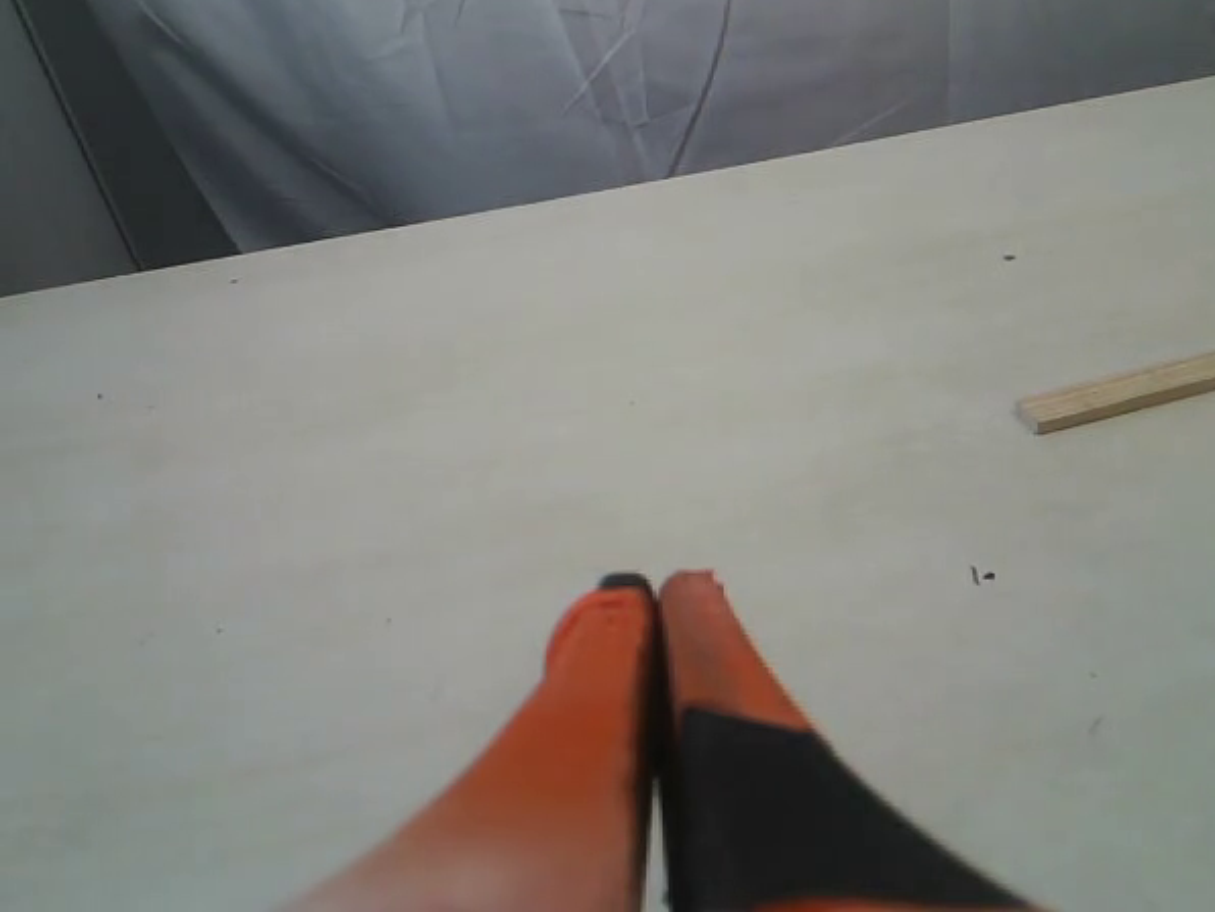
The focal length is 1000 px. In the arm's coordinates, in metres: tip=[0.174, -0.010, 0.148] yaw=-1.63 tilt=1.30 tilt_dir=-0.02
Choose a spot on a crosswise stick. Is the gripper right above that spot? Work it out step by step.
Crosswise stick: pixel (1148, 386)
Going straight down, the gripper lands: below the image
Offset right in the image ≈ 0.188 m
Offset up in the image ≈ 0.260 m
Image right, in the arm's axes = (cos(yaw), sin(yaw)) = (cos(-1.63), sin(-1.63)) = (-0.059, -0.998)
Image up, in the arm's axes = (-sin(yaw), cos(yaw)) = (0.998, -0.059)
Move = offset right * image right + offset up * image up = 0.188 * (-0.059, -0.998) + 0.260 * (0.998, -0.059) = (0.248, -0.203) m
Goal = tip + move = (0.174, -0.010) + (0.248, -0.203) = (0.422, -0.213) m
Length of the move = sqrt(0.248^2 + (-0.203)^2) = 0.320 m
Lined up (within 0.02 m)? 0.320 >= 0.02, so no
